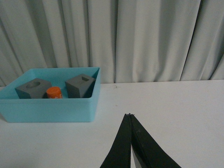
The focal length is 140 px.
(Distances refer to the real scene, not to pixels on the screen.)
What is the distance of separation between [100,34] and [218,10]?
44.0 cm

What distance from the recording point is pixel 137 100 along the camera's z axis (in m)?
0.569

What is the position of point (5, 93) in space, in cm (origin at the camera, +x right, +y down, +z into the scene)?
(-37.2, 2.5, 48.0)

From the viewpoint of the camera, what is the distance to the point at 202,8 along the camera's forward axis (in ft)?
1.661

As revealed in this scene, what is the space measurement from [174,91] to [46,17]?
1.969 feet

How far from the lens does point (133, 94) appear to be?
60.7cm

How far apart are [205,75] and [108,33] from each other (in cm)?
52.5

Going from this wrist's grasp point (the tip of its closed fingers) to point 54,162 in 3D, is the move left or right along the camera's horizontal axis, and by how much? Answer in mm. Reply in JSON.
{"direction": "left", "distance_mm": 154}

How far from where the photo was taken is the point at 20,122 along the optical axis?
0.473 metres

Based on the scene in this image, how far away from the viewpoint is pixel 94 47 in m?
0.585

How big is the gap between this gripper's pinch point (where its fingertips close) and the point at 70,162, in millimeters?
325

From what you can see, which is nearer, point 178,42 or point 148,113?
point 148,113

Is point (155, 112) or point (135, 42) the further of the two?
point (135, 42)

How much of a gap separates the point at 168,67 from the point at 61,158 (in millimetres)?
562

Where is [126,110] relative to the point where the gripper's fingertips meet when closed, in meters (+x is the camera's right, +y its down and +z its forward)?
(0.045, 0.071, 0.417)

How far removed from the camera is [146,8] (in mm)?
508

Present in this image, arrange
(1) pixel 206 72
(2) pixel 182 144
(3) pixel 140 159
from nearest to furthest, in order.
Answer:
1. (3) pixel 140 159
2. (2) pixel 182 144
3. (1) pixel 206 72

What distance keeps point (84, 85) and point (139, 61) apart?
0.276m

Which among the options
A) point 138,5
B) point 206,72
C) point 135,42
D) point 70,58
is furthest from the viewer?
point 206,72

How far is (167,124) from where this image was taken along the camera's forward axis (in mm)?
456

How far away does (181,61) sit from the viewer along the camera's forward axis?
62.7cm

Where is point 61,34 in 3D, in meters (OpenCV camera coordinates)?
(-0.202, -0.205, 0.559)

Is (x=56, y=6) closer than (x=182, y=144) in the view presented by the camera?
No

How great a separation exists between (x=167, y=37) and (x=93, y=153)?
1.675 feet

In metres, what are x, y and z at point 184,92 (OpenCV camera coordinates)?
(0.321, 0.028, 0.616)

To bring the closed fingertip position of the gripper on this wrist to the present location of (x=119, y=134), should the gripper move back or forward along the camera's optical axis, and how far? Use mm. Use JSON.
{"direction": "back", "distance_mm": 24}

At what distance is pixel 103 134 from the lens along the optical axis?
1.399 ft
